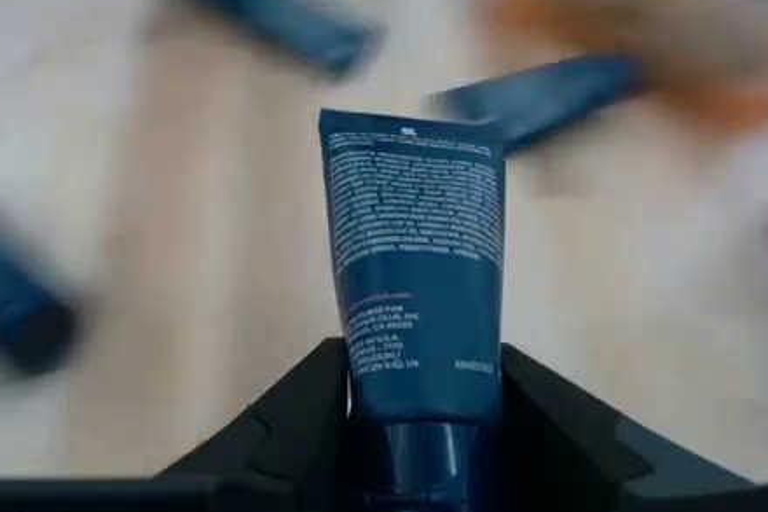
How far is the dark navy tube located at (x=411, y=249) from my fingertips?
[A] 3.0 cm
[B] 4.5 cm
A
